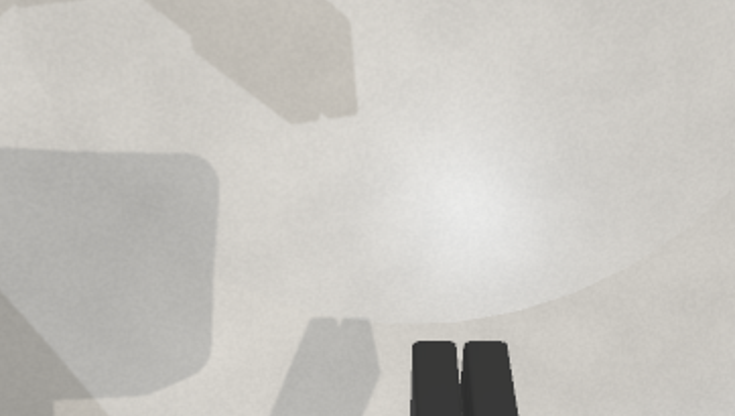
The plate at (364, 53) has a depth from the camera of 136 mm.
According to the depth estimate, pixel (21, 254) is 139 mm from the camera.
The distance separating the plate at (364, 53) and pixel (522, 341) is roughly 68 mm.
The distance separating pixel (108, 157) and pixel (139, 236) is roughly 15 mm.
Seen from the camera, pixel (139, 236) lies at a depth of 146 mm.
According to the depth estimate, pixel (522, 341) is 167 mm from the camera.
